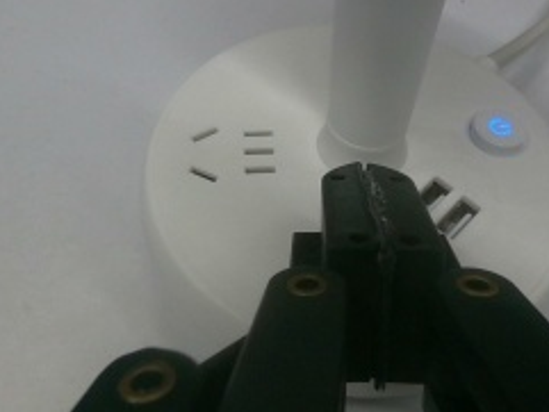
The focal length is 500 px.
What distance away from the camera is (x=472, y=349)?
0.060m

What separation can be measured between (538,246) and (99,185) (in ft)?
0.423

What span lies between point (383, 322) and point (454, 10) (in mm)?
190

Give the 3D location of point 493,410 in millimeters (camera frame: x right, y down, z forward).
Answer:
(25, 23, 55)

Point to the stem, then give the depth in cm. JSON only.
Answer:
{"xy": [395, 30], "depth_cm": 7.7}

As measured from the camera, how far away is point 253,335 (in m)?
0.064

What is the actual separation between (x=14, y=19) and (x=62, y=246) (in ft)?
0.388

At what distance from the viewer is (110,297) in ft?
0.460

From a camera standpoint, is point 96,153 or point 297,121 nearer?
point 297,121

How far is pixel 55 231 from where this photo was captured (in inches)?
5.99

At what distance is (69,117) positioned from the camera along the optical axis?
179mm

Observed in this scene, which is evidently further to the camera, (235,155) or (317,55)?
(317,55)

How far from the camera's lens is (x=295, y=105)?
141 mm

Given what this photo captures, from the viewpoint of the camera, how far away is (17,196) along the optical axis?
6.27 inches

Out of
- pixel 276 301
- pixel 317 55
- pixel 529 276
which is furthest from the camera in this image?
pixel 317 55

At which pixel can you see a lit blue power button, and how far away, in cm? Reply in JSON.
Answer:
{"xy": [497, 133], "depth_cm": 13.2}

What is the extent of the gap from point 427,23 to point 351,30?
0.012 meters

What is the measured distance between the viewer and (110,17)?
0.212 meters

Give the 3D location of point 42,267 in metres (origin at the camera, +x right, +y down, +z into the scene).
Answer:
(-0.065, 0.017, 0.145)
